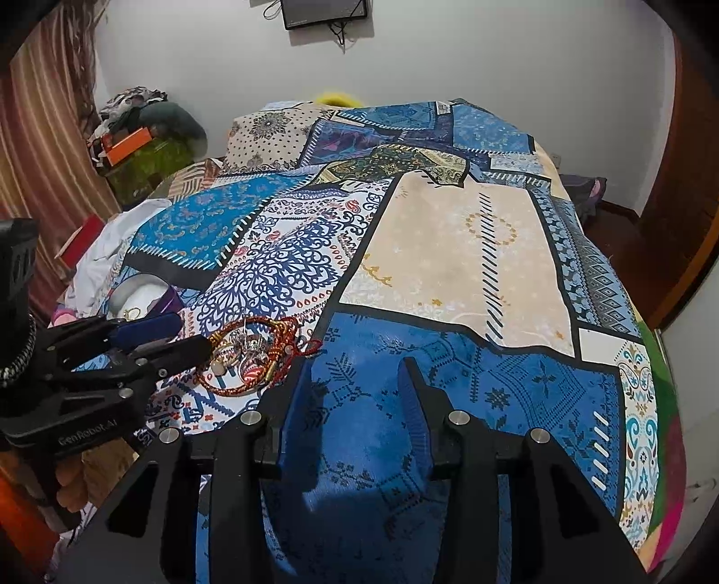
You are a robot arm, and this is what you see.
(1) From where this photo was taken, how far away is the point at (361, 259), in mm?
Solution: 208mm.
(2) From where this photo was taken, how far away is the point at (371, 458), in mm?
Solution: 95mm.
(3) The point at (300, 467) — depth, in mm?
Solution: 94mm.
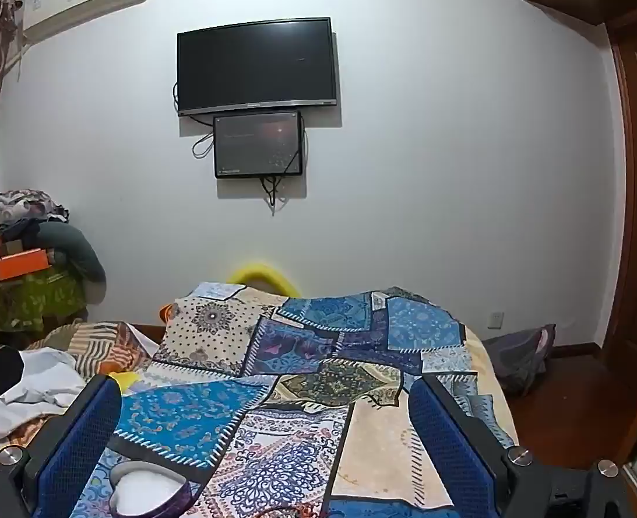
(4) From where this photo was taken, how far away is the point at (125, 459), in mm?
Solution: 386mm.
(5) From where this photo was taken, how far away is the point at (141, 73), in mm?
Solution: 1527mm.
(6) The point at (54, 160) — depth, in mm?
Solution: 1610mm.
